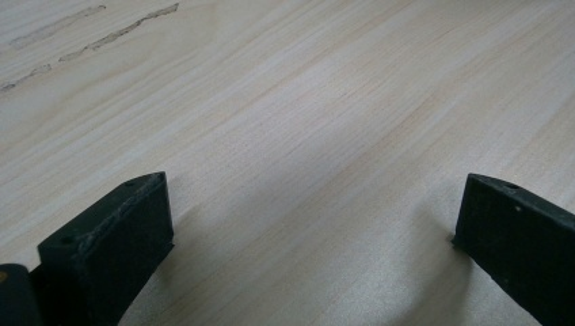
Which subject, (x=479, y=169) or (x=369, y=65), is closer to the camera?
(x=479, y=169)

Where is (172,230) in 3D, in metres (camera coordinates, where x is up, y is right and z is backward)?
(-0.022, -0.039, -0.099)

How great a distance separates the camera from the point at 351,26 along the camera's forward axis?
0.15 m

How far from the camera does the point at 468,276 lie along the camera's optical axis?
0.09 metres

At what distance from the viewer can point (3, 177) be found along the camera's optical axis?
4.42 inches

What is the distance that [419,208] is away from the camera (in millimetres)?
103

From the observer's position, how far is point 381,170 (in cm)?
11.0

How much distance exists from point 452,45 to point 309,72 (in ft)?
0.23

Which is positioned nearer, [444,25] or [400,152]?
[400,152]

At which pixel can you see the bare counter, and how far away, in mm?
(305, 102), 126 mm

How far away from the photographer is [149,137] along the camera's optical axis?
119 mm

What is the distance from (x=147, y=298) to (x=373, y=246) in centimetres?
7.4

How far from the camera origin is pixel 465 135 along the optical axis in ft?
0.38

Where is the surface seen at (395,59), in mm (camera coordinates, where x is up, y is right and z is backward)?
(48, 50, -136)

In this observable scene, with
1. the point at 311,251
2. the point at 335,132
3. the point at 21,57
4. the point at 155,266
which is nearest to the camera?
the point at 155,266

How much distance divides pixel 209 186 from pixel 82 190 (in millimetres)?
48

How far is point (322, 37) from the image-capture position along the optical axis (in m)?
0.14

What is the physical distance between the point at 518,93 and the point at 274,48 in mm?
110
